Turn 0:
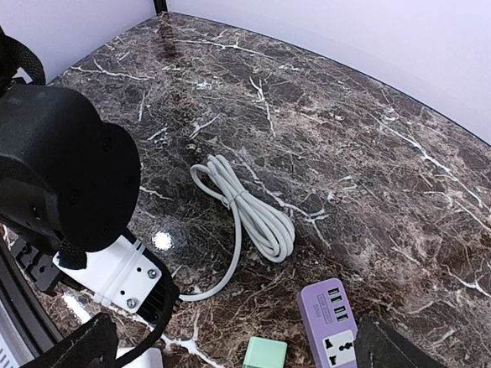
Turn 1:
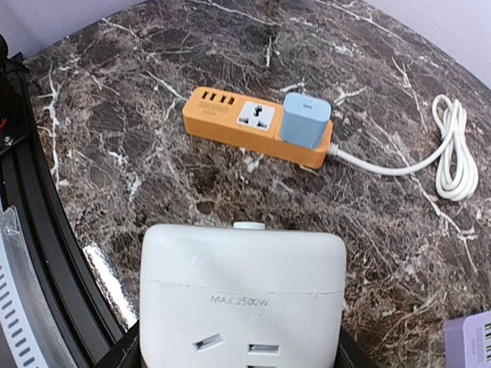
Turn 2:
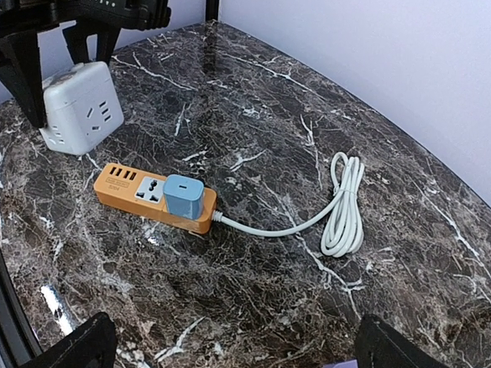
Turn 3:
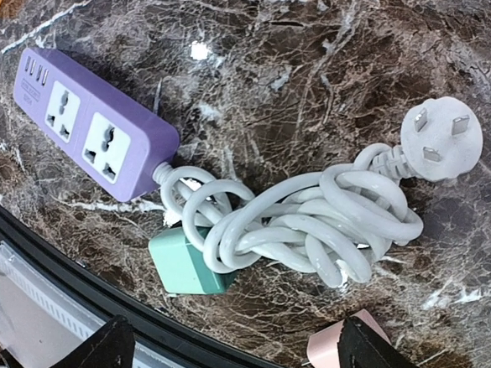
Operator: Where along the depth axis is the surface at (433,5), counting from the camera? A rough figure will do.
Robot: 0.11 metres
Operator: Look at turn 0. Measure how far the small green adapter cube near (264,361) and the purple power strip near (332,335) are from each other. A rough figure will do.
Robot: 0.08 metres
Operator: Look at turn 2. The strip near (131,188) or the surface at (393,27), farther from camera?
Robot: the surface at (393,27)
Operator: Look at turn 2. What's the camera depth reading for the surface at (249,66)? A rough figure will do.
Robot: 0.61 metres
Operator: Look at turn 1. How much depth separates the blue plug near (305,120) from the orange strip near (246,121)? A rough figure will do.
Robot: 0.05 metres
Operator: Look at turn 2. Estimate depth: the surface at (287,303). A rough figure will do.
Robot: 0.31 metres
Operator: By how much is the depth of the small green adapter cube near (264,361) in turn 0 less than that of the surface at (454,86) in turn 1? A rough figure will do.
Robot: 0.14 metres
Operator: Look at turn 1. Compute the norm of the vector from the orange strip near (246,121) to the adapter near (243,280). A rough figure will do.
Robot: 0.24 metres
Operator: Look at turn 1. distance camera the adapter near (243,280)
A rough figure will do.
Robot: 0.07 metres
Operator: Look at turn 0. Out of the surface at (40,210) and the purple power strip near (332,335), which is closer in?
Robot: the surface at (40,210)
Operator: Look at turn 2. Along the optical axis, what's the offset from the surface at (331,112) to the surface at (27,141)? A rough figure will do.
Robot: -0.13 metres
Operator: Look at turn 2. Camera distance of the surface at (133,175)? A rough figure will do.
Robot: 0.36 metres
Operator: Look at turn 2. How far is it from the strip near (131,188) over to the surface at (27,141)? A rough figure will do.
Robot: 0.26 metres
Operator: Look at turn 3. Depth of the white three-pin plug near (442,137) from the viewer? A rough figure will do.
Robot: 0.09 metres
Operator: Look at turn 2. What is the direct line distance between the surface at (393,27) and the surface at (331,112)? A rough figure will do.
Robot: 0.23 metres
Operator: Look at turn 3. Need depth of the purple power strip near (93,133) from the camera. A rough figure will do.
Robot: 0.16 metres
